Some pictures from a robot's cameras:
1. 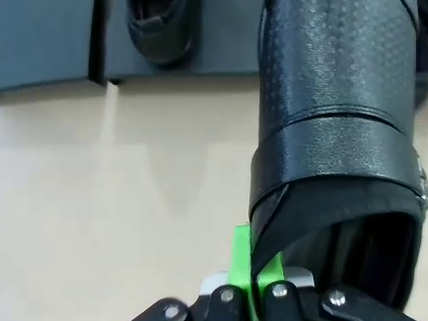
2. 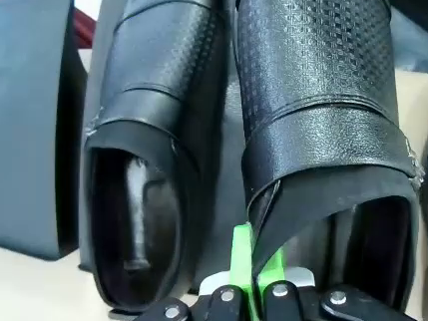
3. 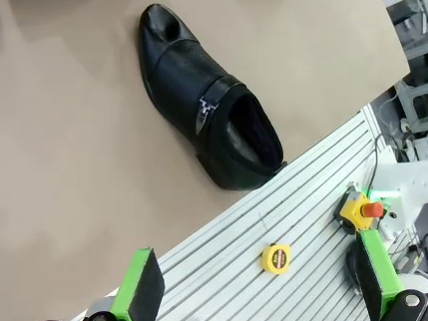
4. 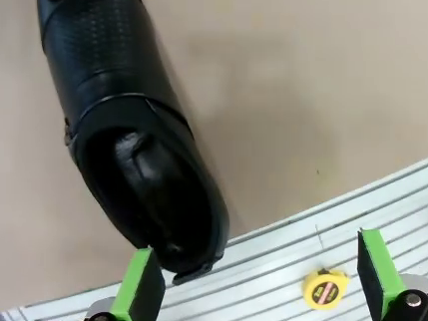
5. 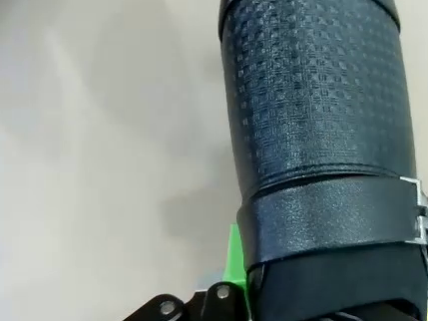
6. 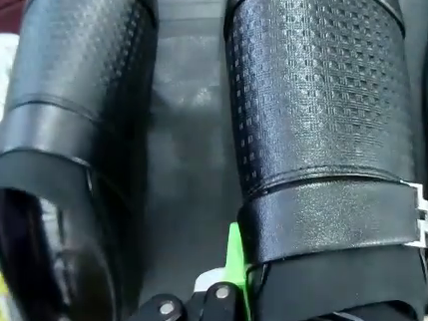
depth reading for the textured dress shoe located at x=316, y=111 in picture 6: 11 cm
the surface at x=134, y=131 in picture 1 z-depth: 47 cm
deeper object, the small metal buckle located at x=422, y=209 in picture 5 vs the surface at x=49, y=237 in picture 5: the surface at x=49, y=237 in picture 5
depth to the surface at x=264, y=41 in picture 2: 14 cm
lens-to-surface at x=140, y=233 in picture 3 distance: 43 cm
